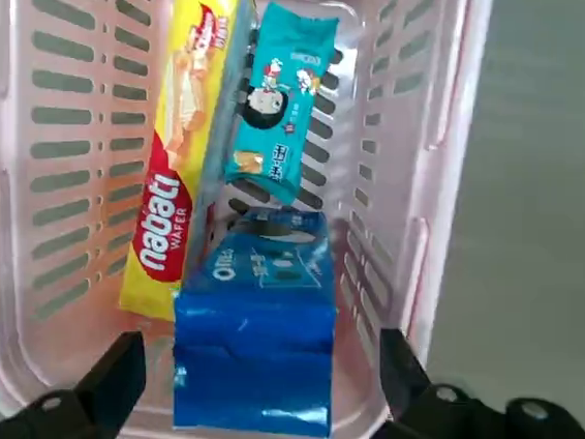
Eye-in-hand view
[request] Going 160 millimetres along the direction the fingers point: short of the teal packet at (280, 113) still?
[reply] no
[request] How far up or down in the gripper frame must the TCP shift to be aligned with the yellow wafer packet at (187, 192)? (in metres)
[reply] 0.047 metres up
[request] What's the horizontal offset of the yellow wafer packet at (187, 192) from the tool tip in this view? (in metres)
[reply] 0.046 metres left
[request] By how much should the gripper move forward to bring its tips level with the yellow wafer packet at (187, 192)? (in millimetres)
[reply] 66 millimetres
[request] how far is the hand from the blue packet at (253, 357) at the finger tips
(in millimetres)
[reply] 14 millimetres
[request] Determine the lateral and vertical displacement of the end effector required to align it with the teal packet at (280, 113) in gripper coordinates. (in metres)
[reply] 0.003 metres right; 0.093 metres up
